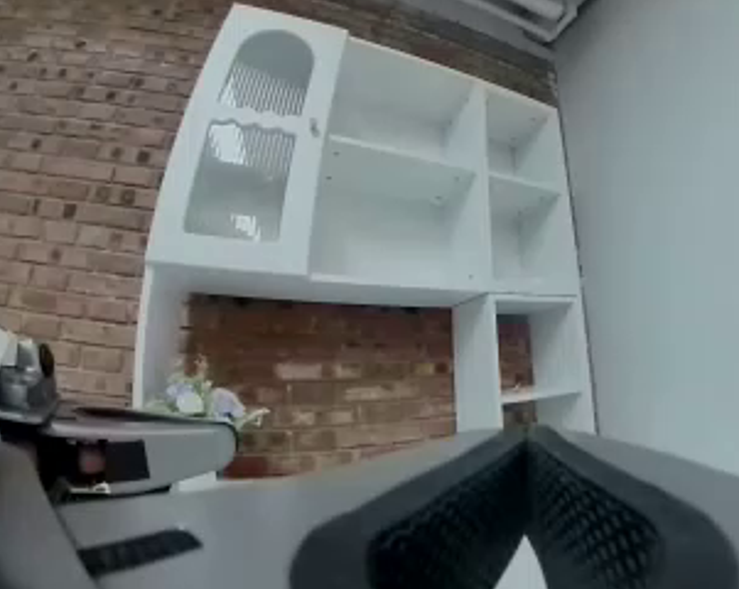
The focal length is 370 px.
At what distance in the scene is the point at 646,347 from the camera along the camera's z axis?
3.120 feet

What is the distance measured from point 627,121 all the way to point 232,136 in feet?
4.15

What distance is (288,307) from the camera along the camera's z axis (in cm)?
104.4

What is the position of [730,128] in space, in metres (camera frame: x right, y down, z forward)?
(0.964, -0.461, 0.628)

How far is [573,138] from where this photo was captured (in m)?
1.33

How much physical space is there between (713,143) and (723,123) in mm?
69

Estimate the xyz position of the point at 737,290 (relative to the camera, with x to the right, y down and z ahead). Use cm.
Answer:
(92.6, 2.2, 64.2)

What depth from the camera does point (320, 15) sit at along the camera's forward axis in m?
1.23

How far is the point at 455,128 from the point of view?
3.529ft

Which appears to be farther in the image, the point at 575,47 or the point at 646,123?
the point at 575,47

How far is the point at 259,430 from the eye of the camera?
977mm

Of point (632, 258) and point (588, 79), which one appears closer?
point (632, 258)

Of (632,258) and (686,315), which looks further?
(632,258)

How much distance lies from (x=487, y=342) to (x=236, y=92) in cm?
79.0

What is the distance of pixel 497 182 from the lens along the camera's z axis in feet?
3.09

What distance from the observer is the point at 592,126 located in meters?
1.20

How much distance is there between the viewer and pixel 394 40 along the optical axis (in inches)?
50.48

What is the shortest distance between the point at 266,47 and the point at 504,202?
76.7 centimetres

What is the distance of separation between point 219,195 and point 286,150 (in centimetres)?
15.9

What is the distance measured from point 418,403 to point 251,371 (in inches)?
17.69

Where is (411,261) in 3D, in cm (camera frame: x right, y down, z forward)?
(11.5, -9.3, 106.9)
